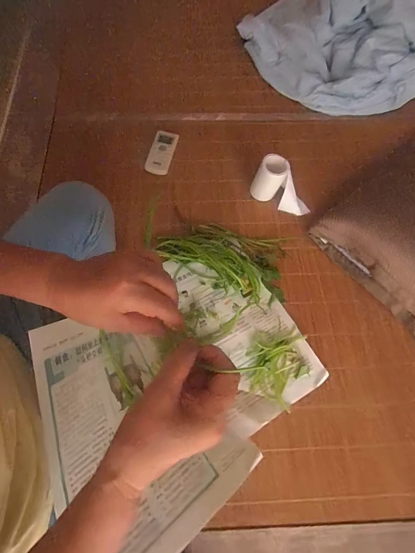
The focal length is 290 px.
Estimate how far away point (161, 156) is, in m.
0.733
